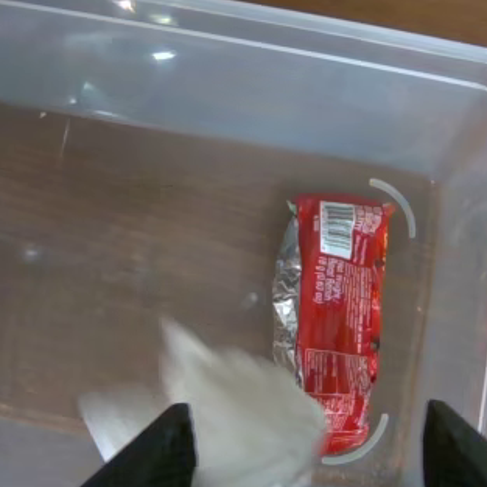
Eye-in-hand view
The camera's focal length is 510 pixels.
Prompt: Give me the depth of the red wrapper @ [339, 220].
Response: Approx. 25 cm.

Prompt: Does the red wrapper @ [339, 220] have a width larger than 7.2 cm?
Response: No.

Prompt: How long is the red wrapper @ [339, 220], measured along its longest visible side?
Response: Approx. 12 cm.

